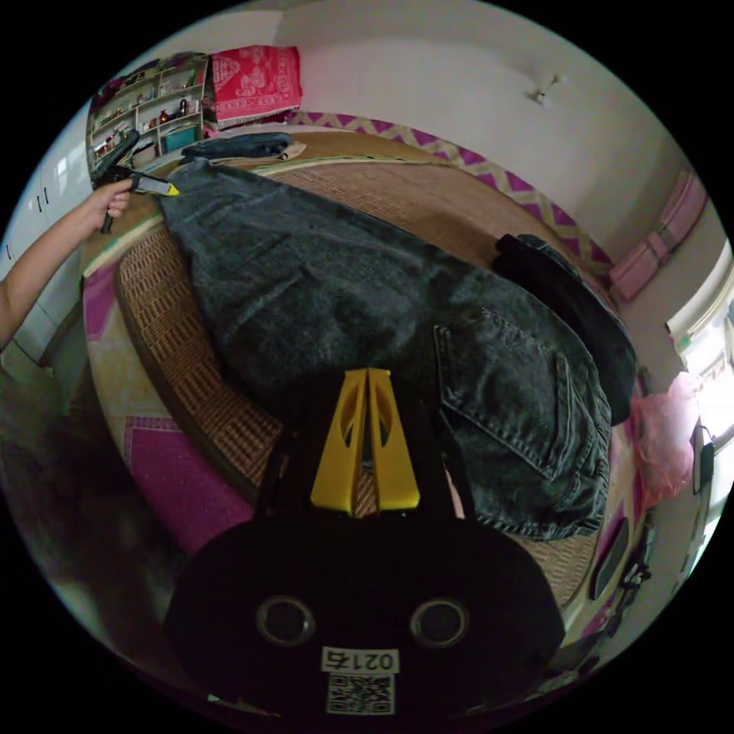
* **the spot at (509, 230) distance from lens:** 57.3 cm
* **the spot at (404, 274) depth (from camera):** 26.0 cm
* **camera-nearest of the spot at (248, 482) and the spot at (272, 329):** the spot at (248, 482)
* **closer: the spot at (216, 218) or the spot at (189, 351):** the spot at (189, 351)
